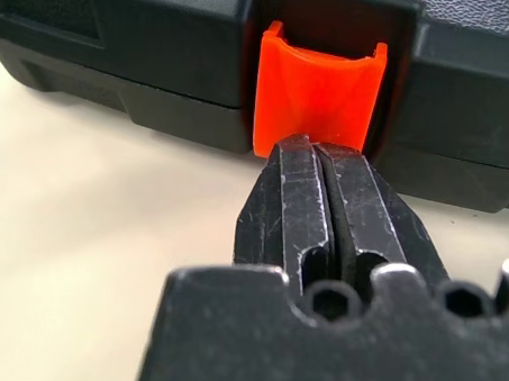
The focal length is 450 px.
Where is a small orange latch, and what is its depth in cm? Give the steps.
Pixel: (320, 96)
Opposite edges: (257, 86), (372, 110)
Size in the image = √((372 - 257)² + (110 - 86)²) = 117 px
Physical size ≈ 2.7 cm
Distance from the camera = focal length × physical size / size in the image = 450 × 2.7 / 117 = 10.4 cm
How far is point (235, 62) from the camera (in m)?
0.103
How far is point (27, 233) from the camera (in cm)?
11.6
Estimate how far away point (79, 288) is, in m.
0.107
